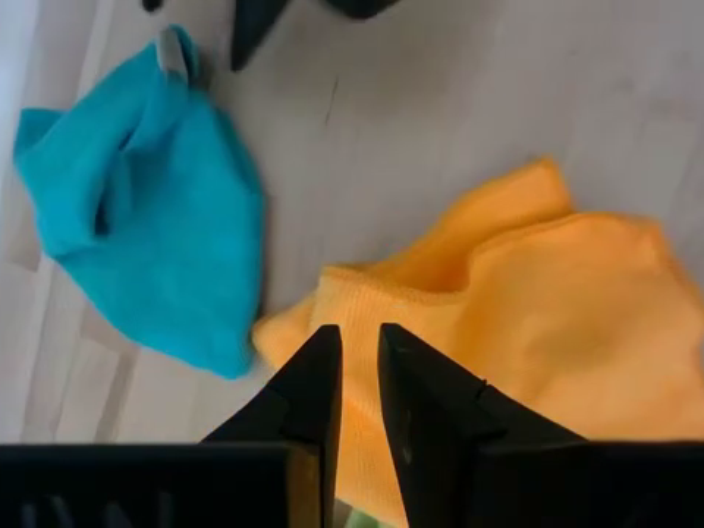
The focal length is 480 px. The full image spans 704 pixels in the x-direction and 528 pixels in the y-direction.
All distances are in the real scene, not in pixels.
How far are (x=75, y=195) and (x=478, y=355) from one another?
207mm

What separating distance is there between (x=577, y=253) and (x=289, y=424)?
0.585ft

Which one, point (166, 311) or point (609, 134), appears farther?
point (166, 311)

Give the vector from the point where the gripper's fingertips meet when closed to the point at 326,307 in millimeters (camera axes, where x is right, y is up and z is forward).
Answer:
(-11, 3, 75)

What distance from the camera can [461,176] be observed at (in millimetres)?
232

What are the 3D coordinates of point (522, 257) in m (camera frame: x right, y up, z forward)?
(0.072, 0.003, 0.209)

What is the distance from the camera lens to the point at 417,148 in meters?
0.237

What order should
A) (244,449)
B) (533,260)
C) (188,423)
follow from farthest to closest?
1. (188,423)
2. (533,260)
3. (244,449)

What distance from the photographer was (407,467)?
0.272ft

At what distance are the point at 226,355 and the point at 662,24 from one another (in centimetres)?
25.2

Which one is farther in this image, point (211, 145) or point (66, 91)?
point (66, 91)

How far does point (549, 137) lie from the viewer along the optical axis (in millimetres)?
223

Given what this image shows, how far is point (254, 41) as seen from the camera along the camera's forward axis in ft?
0.717

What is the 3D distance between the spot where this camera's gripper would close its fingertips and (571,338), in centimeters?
12.4

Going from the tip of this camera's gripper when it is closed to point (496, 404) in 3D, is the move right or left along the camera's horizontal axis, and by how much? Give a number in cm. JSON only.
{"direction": "right", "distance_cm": 2.0}

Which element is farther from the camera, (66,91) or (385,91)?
(66,91)

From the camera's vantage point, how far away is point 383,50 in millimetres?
240

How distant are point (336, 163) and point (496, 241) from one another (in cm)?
8.9

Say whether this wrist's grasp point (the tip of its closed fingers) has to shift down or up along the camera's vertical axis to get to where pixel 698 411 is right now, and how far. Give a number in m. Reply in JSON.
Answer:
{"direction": "down", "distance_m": 0.039}

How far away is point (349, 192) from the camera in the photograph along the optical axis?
24.5cm

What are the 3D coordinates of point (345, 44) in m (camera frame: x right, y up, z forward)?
(-0.004, 0.113, 0.245)

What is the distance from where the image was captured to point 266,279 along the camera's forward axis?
10.08 inches

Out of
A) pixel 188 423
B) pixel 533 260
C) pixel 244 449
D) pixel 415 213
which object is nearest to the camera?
pixel 244 449

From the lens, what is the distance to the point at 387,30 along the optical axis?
9.43 inches

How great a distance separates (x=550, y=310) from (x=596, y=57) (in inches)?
4.49

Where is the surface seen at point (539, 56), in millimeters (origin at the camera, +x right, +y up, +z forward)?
(84, 94, 224)

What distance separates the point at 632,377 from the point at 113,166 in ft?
0.822
